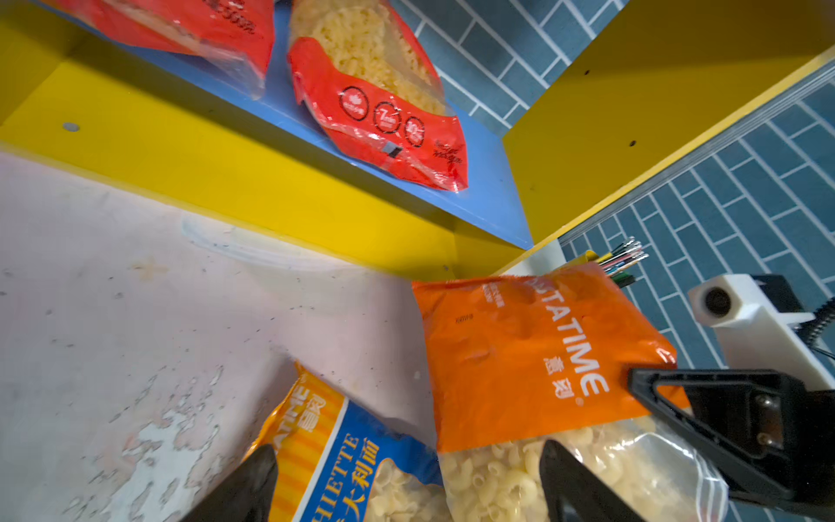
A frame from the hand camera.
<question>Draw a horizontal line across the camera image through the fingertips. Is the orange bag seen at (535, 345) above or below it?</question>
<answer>above</answer>
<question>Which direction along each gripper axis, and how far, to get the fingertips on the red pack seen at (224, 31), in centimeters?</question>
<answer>left: 9.4 cm, then up: 13.0 cm, then forward: 13.5 cm</answer>
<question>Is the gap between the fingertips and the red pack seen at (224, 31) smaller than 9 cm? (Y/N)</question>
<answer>N</answer>
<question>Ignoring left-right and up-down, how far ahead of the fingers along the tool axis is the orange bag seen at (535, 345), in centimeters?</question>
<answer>approximately 10.5 cm</answer>
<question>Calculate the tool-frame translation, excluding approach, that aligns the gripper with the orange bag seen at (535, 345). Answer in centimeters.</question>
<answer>right: 9.3 cm, then down: 4.1 cm</answer>
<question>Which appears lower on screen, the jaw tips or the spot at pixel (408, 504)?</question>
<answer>the spot at pixel (408, 504)</answer>
